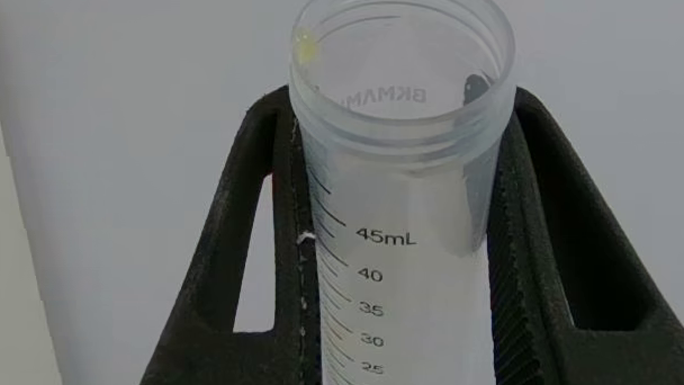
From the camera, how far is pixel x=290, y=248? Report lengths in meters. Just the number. 0.133
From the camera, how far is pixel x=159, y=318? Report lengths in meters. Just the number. 0.406
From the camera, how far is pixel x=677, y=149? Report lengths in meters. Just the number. 0.353
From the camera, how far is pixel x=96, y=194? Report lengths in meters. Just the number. 0.412
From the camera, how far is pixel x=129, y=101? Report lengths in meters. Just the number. 0.408
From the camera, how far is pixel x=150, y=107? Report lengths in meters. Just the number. 0.406
